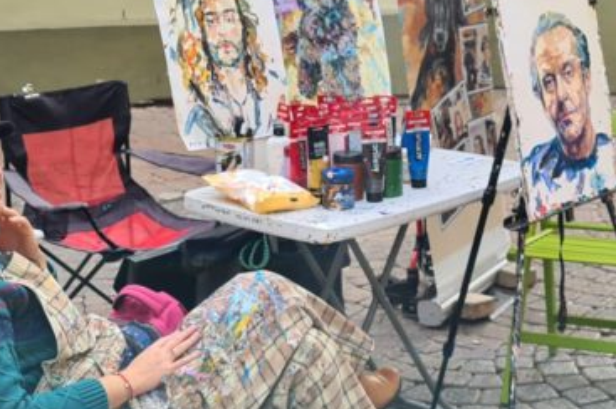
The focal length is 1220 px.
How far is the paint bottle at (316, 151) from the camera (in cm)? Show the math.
Endpoints: (318, 115), (318, 196)
Actual size ≈ 23.4 cm
Size in pixels = 196 − 115 = 81 px
Distance = focal length × actual size / size in pixels = 1220 × 23.4 / 81 = 352.4 cm
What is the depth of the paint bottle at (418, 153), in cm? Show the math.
Endpoints: (416, 109), (416, 188)
Actual size ≈ 23.6 cm
Size in pixels = 188 − 109 = 79 px
Distance = focal length × actual size / size in pixels = 1220 × 23.6 / 79 = 364.5 cm
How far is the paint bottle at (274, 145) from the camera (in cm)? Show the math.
Endpoints: (278, 120), (277, 175)
Actual size ≈ 17.4 cm
Size in pixels = √((278 − 277)² + (175 − 120)²) = 55 px
Distance = focal length × actual size / size in pixels = 1220 × 17.4 / 55 = 386.0 cm
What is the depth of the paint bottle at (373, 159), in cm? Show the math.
Endpoints: (373, 125), (373, 202)
Actual size ≈ 22.0 cm
Size in pixels = 202 − 125 = 77 px
Distance = focal length × actual size / size in pixels = 1220 × 22.0 / 77 = 348.6 cm
